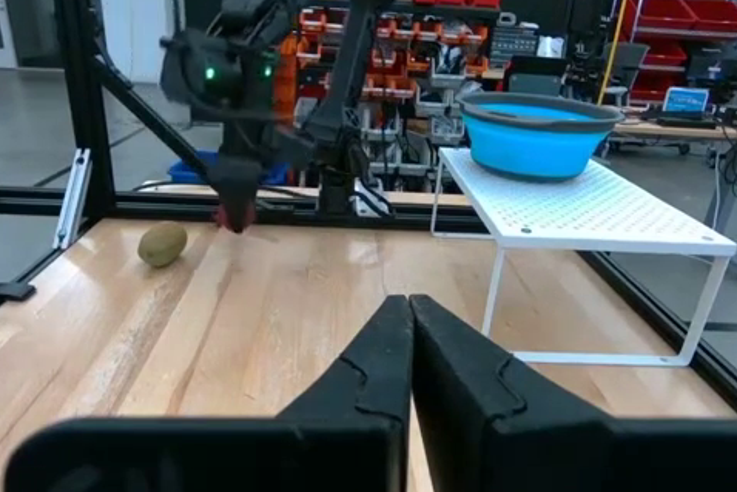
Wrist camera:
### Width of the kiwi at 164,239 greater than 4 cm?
yep

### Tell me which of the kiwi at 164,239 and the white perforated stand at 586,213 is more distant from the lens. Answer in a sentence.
In terms of distance to the camera, between the kiwi at 164,239 and the white perforated stand at 586,213 the larger belongs to the kiwi.

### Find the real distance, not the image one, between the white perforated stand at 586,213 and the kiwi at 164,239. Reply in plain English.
Straight-line distance, the white perforated stand at 586,213 to the kiwi at 164,239: 19.3 in.

